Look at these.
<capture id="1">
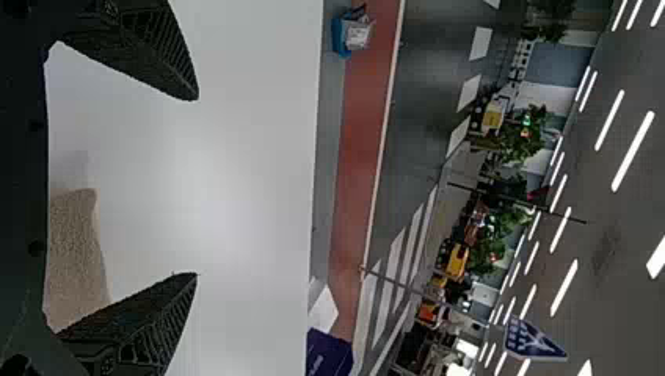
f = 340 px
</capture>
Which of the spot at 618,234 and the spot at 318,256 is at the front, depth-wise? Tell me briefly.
The spot at 318,256 is closer to the camera.
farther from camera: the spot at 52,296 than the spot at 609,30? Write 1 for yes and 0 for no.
0
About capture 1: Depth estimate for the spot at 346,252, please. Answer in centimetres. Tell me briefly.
Around 367 centimeters.
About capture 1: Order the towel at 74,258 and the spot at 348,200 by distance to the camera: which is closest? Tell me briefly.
The towel at 74,258.
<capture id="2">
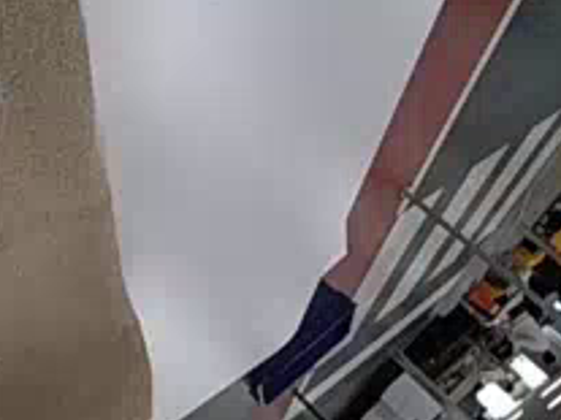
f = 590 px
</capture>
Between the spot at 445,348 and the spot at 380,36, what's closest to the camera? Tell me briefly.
The spot at 380,36 is the nearer one.
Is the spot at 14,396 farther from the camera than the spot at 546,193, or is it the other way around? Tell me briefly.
The spot at 546,193 is farther.
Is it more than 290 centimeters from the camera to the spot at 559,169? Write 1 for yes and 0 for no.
1
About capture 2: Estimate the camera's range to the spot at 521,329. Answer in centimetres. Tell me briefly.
That's 880 centimeters.
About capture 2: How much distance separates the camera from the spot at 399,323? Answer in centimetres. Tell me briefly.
698 centimeters or so.
